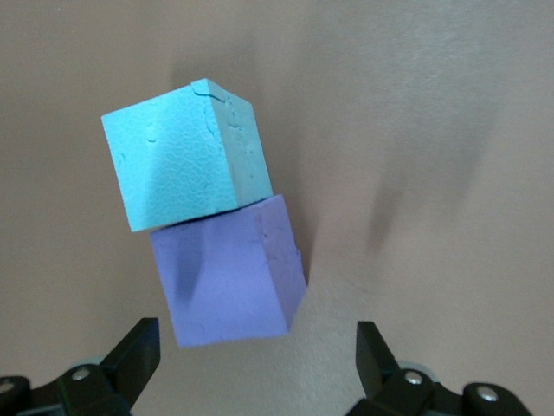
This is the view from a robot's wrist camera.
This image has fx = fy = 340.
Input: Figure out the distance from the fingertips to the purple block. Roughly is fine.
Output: The purple block sits 0.04 meters from the gripper's fingertips.
